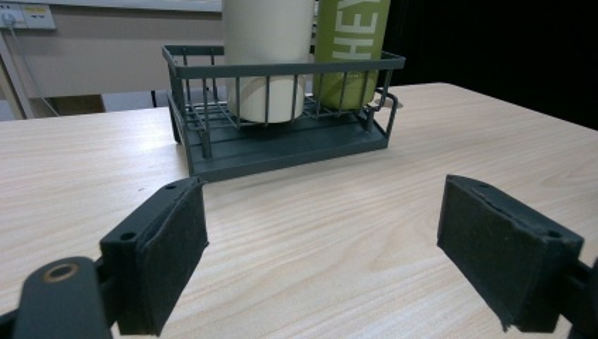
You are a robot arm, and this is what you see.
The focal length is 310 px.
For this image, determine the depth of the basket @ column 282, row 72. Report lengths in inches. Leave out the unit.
10.3
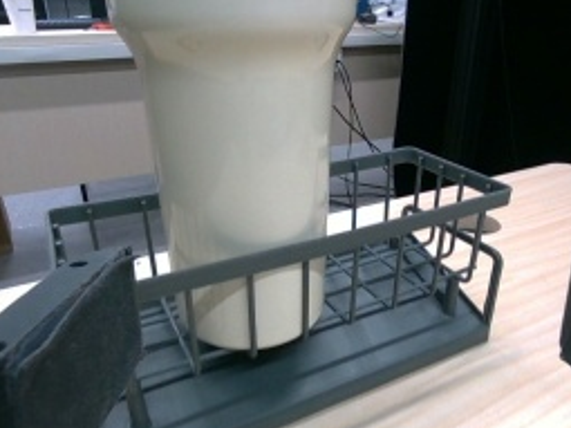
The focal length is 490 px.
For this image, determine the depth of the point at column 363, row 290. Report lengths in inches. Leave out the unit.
12.1
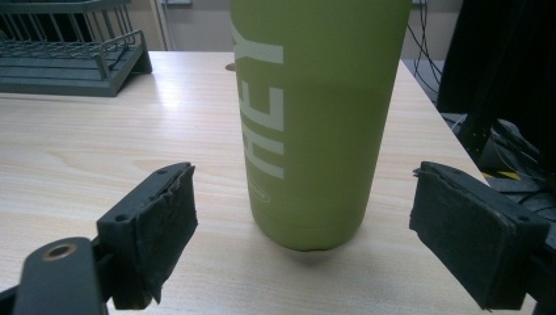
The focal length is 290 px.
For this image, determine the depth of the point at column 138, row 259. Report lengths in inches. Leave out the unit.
2.5
